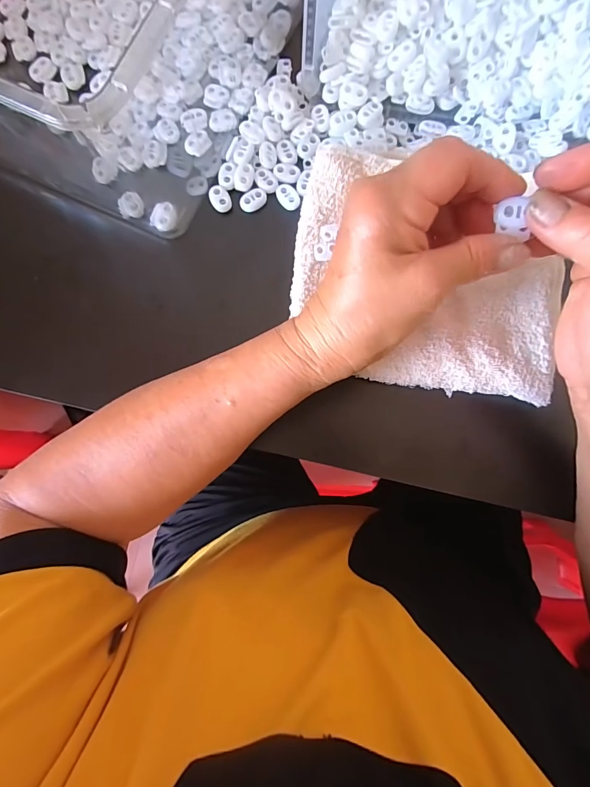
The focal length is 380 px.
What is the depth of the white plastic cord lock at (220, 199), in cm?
31.2
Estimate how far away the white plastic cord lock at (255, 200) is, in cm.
31.1
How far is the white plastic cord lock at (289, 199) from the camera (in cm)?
30.9
